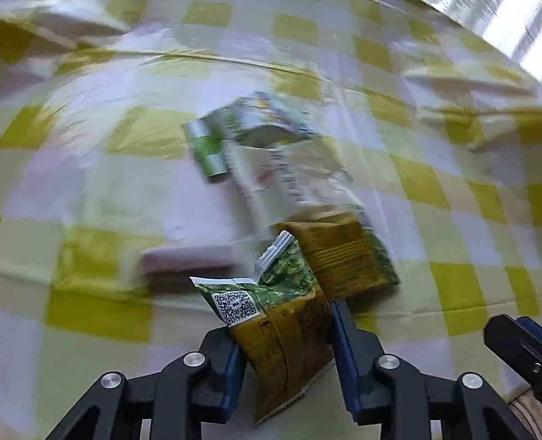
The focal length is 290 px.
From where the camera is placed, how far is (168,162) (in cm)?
16.8

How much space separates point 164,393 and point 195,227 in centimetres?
9.5

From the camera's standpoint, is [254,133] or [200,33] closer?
[254,133]

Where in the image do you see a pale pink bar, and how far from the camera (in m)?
[188, 261], 0.125 m

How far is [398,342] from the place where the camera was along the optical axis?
0.438 ft

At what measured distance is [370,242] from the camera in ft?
0.47

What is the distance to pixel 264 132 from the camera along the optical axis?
0.17 m

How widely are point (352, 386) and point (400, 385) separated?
0.54 inches

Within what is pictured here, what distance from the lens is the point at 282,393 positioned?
3.86 inches

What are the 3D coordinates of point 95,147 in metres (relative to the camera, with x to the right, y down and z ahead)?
(-0.117, -0.049, 0.160)

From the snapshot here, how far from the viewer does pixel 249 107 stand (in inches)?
6.94

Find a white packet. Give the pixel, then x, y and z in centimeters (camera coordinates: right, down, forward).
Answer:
[286, 182], at (0.8, -2.0, 15.2)

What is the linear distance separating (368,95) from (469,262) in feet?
0.68

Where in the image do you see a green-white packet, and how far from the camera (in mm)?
(244,130), 167 mm

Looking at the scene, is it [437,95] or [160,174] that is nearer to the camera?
[160,174]

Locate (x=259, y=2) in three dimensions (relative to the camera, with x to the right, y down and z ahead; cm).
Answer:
(-2.0, -29.4, 30.1)

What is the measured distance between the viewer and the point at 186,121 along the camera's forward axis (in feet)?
0.64

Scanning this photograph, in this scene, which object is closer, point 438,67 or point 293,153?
point 293,153

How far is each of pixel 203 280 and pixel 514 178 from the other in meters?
0.38

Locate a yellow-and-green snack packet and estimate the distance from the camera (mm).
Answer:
(276, 321), 91 mm

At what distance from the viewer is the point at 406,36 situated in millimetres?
352
